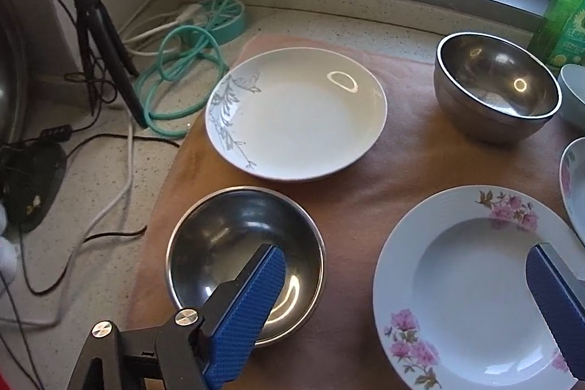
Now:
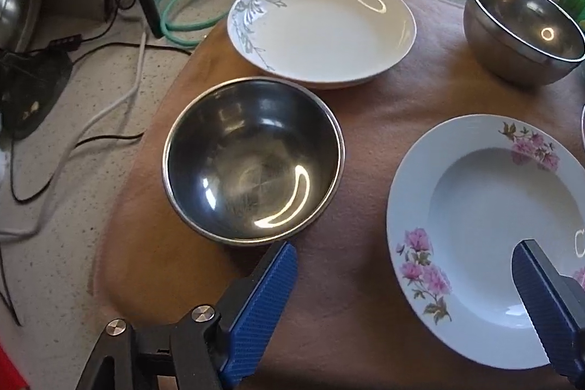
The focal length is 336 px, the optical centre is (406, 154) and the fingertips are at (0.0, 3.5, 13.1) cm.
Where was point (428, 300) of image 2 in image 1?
[418, 372]
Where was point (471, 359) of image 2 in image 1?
out of view
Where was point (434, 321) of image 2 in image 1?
out of view
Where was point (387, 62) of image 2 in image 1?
[362, 145]
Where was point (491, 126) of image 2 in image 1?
[467, 197]
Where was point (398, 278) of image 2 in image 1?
[389, 356]
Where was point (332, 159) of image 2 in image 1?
[316, 258]
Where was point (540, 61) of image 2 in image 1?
[511, 123]
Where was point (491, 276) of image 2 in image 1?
[478, 340]
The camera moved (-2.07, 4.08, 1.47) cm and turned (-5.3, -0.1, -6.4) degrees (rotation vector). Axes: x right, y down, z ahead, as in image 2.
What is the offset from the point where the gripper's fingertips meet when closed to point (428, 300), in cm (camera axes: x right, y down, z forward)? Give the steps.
In image 1: (418, 372)
Lens distortion: too large to triangulate
Estimated depth ~ 19.2 cm
Right of the camera ~ 1.4 cm
Down from the camera ~ 8.9 cm
From the fingertips = (right, down, depth) - fingertips = (1.4, 8.9, 19.2) - (0.0, 3.5, 13.1) = (1.4, 5.4, 6.1) cm
Between the fingers? no
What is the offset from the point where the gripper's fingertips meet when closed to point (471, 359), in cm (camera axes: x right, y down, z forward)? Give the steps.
In image 1: out of view, so can't triangulate
Estimated depth ~ 17.5 cm
Right of the camera ~ 4.0 cm
Down from the camera ~ 12.6 cm
From the fingertips = (right, down, depth) - fingertips = (4.0, 12.6, 17.5) - (0.0, 3.5, 13.1) = (4.0, 9.1, 4.4) cm
Between the fingers? no
